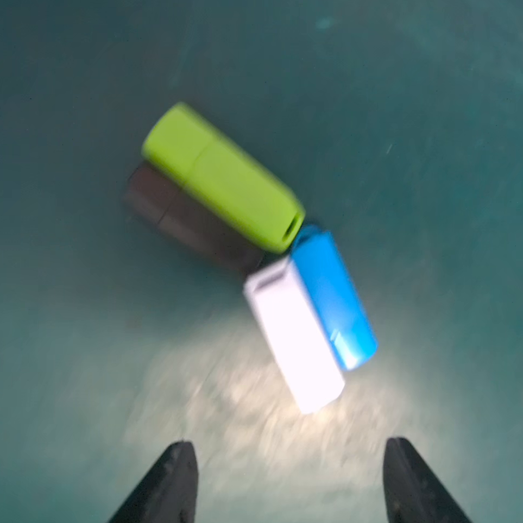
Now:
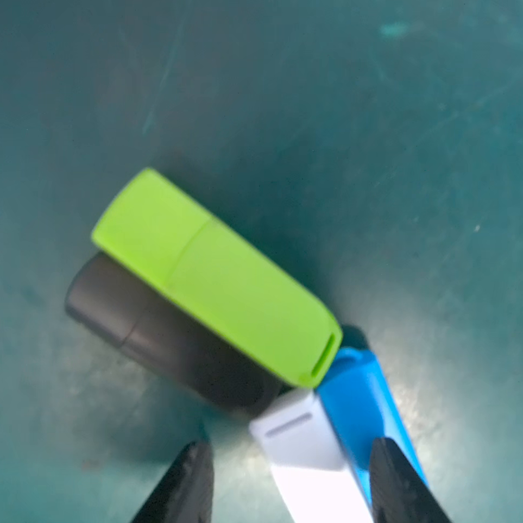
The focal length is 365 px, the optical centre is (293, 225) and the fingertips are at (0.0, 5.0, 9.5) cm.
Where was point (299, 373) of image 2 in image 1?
[274, 238]
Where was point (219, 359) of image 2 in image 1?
[220, 233]
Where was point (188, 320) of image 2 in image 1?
[200, 206]
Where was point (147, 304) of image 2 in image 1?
[174, 196]
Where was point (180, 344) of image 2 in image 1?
[195, 223]
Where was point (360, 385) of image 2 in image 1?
[319, 250]
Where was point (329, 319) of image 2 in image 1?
[296, 202]
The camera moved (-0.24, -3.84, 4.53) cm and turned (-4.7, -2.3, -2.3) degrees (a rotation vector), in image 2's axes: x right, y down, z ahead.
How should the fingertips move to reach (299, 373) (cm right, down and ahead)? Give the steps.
Match in image 1: (274, 238)
Lens distortion: small
Without the rotation = (274, 238) rotated by (4.7, 2.3, 2.3) degrees = (289, 208)
Parallax in y = 208 - 373 = -165 px
Pixels from centre = 208 - 225 = -17 px
Depth = (focal length * move down - pixels from centre * move ahead) / parallax = (365 * (-3.84) - (-17) * 4.53) / (-165) = (-1401.6 - (-77.01)) / (-165) = -1324.59 / (-165) = 8.0 cm
Right of the camera ~ 0.1 cm
Down from the camera ~ 3.0 cm
Offset = (right, down, depth) - fingertips = (0.1, 3.0, 8.0) - (0.0, 5.0, 9.5) = (0.1, -2.0, -1.5) cm
Between the fingers? no
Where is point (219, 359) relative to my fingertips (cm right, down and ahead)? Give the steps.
Match in image 1: (220, 233)
Lens distortion: small
Without the rotation = (220, 233) rotated by (4.7, 2.3, 2.3) degrees = (235, 200)
Parallax in y = 200 - 359 = -159 px
Pixels from centre = 200 - 225 = -25 px
Depth = (focal length * move down - pixels from centre * move ahead) / parallax = (365 * (-3.84) - (-25) * 4.53) / (-159) = (-1401.6 - (-113.25)) / (-159) = -1288.35 / (-159) = 8.1 cm
Right of the camera ~ -1.6 cm
Down from the camera ~ 2.8 cm
Offset = (right, down, depth) - fingertips = (-1.6, 2.8, 8.1) - (0.0, 5.0, 9.5) = (-1.6, -2.2, -1.4) cm
Between the fingers? no
